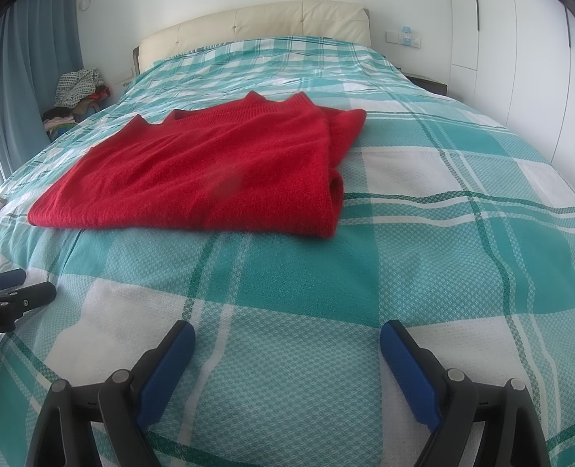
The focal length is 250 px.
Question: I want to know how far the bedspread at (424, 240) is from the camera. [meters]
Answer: 0.131

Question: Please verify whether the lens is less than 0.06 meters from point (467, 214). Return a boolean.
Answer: false

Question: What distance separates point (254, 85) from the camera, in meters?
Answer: 0.622

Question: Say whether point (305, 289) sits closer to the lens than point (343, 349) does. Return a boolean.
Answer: false

